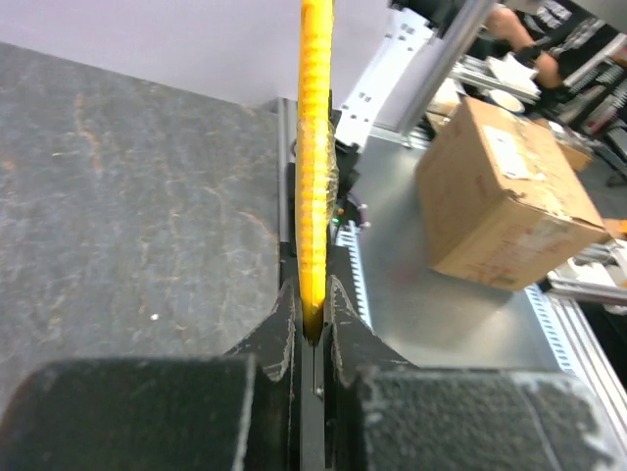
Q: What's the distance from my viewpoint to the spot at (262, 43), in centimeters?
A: 71.2 cm
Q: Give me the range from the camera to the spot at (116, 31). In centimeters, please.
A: 66.3 cm
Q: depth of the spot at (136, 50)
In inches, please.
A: 27.1 in
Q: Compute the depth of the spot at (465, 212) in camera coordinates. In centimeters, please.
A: 59.6 cm
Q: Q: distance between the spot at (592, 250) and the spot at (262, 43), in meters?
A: 0.822 m
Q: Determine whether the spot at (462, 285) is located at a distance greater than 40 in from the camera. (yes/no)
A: no
